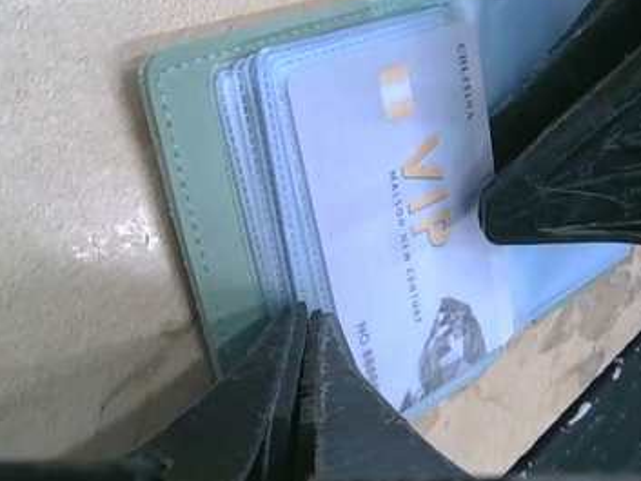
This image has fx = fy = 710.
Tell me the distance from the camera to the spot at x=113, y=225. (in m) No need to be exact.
~0.13 metres.

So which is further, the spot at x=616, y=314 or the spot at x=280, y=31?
The spot at x=616, y=314.

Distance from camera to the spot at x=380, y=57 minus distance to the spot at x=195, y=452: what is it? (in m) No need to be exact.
~0.07 metres.

